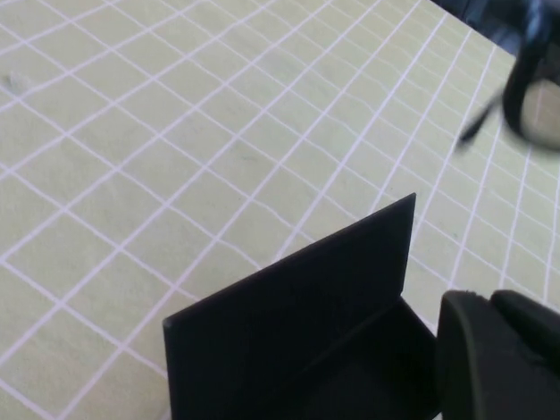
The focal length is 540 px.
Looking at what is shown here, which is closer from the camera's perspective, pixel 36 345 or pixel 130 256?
pixel 36 345

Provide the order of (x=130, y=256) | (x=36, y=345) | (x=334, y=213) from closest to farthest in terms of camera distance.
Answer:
(x=36, y=345)
(x=130, y=256)
(x=334, y=213)

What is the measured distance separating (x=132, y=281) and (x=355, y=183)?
20.0 cm

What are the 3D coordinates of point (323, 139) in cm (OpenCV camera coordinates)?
(3.6, -5.8, 44.7)

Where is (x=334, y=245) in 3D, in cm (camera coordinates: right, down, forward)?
(2.7, 1.8, 26.8)

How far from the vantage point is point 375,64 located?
0.56 metres

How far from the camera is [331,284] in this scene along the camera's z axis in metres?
0.28

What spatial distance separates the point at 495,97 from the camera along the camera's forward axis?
0.62 metres

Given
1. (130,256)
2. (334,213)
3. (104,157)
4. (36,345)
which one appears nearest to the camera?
(36,345)

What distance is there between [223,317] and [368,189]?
23.1 cm

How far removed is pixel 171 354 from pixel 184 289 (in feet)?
0.33

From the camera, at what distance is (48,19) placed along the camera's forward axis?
0.41 meters

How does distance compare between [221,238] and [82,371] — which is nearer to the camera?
[82,371]

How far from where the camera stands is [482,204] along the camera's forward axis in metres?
0.48

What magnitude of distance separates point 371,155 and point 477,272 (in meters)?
0.13

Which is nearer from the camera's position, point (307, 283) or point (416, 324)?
point (307, 283)

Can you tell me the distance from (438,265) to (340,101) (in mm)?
179

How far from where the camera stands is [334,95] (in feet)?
1.63

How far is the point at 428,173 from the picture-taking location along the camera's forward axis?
0.48 m

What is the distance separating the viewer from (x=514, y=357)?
0.234ft

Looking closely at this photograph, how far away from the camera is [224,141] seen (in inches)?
15.68

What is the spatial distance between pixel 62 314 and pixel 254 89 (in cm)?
25.2

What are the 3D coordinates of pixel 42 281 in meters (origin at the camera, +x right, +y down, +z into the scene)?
(-0.123, 0.037, 0.280)
